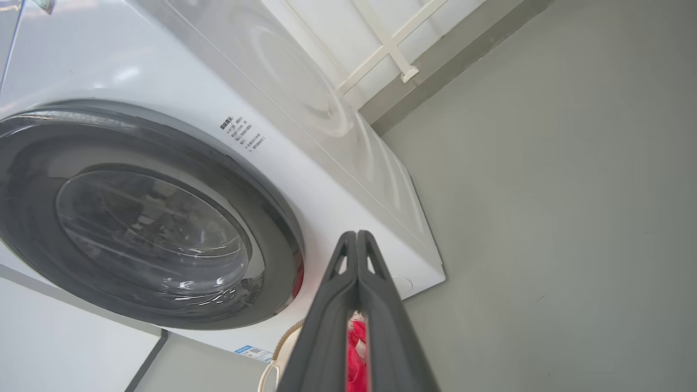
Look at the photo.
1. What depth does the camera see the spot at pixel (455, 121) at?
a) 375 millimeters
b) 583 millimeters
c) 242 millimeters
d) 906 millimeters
d
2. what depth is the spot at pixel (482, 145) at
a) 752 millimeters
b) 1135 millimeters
a
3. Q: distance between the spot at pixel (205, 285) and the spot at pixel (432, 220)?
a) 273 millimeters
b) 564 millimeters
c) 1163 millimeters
b
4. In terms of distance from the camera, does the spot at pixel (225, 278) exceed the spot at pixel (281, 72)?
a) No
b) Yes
b
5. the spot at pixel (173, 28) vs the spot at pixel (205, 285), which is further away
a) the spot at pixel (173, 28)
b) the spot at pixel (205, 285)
b
